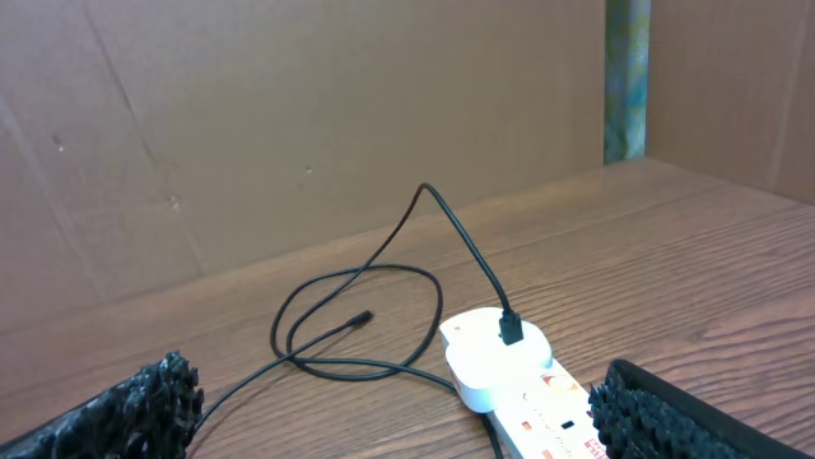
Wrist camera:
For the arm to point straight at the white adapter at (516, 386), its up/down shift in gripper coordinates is 13.5 centimeters down.
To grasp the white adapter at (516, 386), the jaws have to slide right.
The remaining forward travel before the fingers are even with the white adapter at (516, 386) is 13.0 centimeters.
